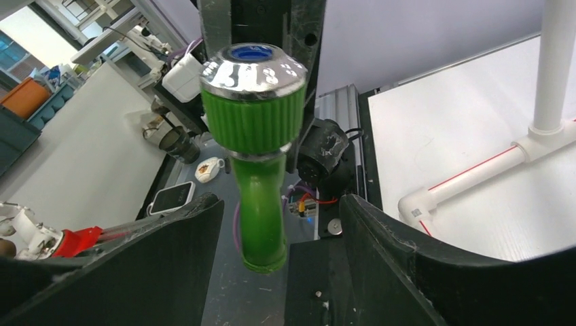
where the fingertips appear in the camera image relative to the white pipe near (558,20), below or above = below
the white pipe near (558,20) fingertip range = 31.4 cm
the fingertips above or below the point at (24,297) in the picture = above
